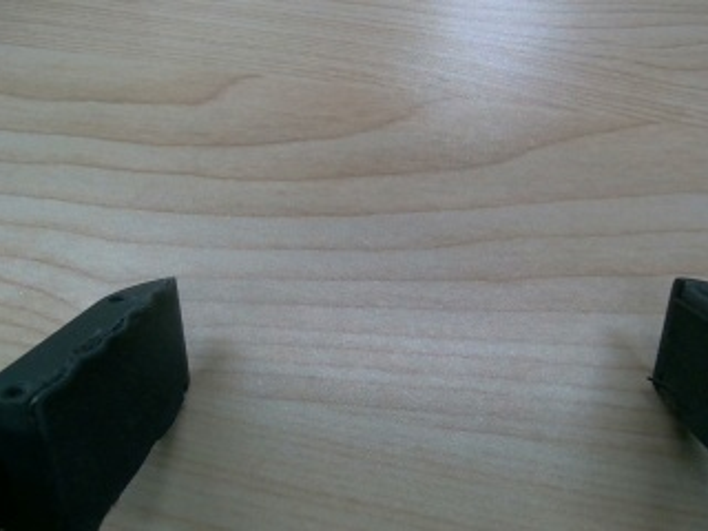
Q1. So which is further, the surface at column 18, row 253 or the surface at column 609, row 414?
A1. The surface at column 18, row 253.

Q2. Check whether the surface at column 189, row 352 lies at a greater depth than the surface at column 18, row 193. Return a boolean.
A2. False

Q3. Camera distance of the surface at column 155, row 425? Round it.
A3. 3 inches.

Q4. Straight-line distance, the surface at column 189, row 352 to the surface at column 609, row 414? Round it.
A4. 3 inches.

Q5. How far is the surface at column 275, row 379 to the surface at column 18, row 253? Round it.
A5. 3 inches.

Q6. How far into the scene is the surface at column 428, row 481, counting from the camera? Round it.
A6. 3 inches.

Q7. What depth does the camera see the surface at column 275, row 379 at? Round it.
A7. 4 inches.

